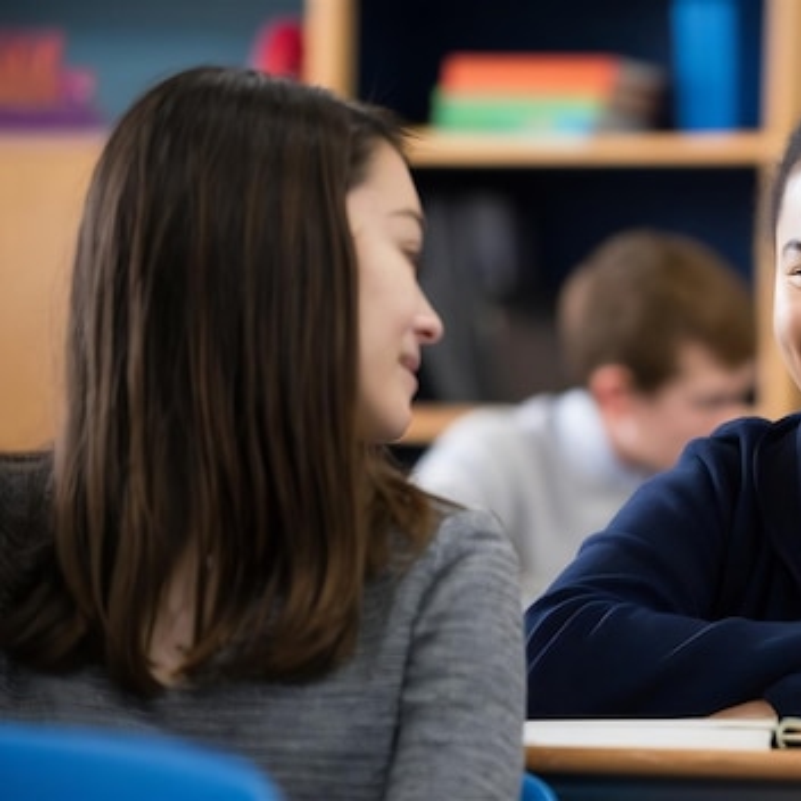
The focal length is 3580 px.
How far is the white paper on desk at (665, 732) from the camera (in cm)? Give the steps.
Endpoints: (523, 734), (774, 734)
Actual size ≈ 18.1 cm
Apparent size = 774 - 523 = 251 px
Distance = focal length × actual size / apparent size = 3580 × 18.1 / 251 = 258.2 cm
